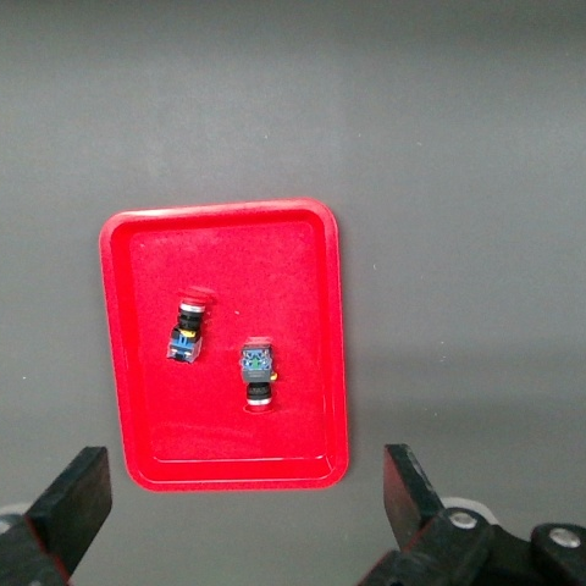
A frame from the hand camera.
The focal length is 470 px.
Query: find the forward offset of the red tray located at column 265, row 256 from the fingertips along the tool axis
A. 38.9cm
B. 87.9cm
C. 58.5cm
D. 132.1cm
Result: A
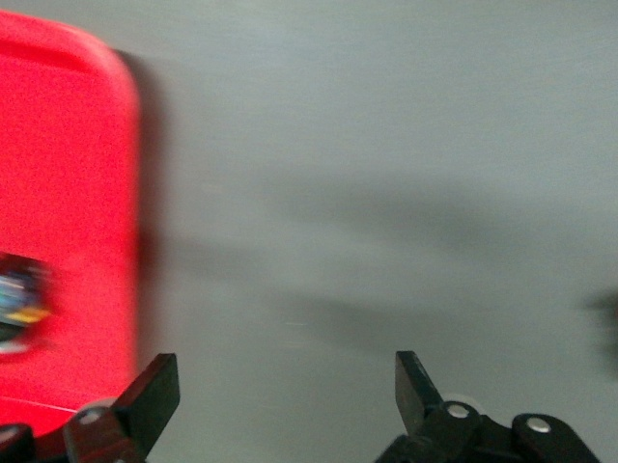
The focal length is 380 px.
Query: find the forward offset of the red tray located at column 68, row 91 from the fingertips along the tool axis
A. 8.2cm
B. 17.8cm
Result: A
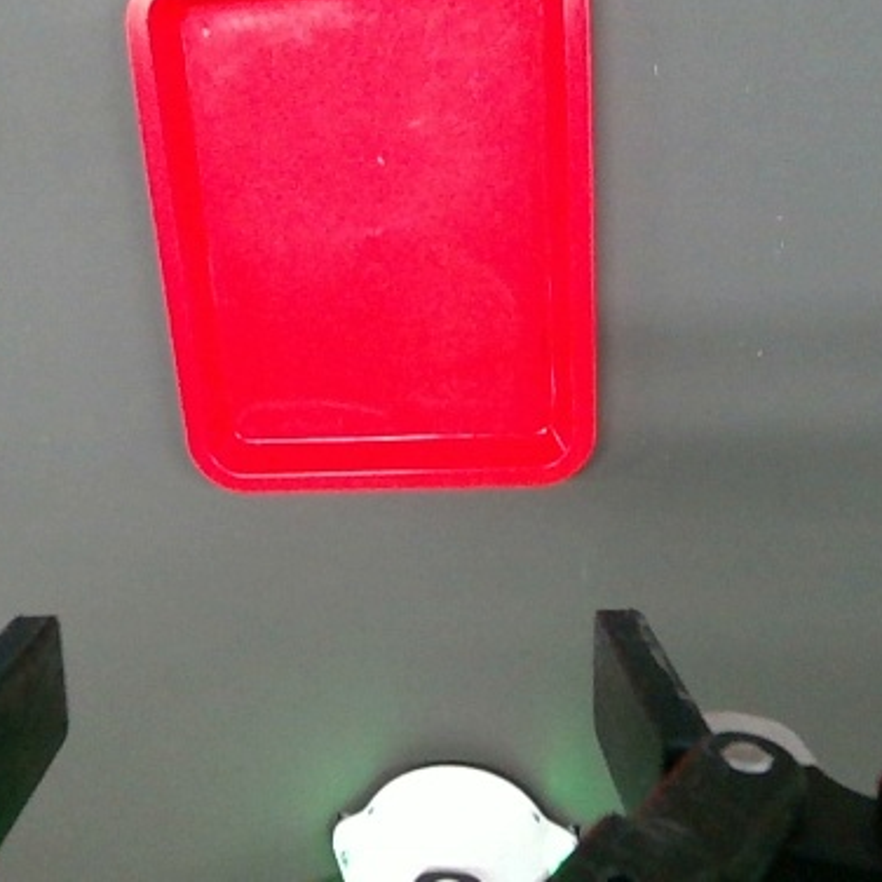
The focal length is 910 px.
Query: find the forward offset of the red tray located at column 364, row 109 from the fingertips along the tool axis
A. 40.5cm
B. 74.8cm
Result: A
